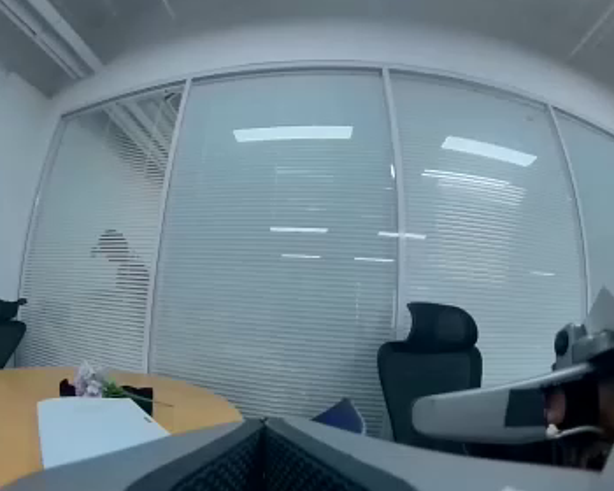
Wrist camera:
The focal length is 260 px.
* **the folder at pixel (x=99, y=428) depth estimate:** 34 cm.
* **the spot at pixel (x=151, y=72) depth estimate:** 144 cm.
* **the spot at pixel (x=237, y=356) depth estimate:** 101 cm.
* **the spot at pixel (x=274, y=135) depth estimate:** 129 cm.
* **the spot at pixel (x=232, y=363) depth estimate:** 101 cm.
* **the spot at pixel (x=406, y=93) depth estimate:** 136 cm.
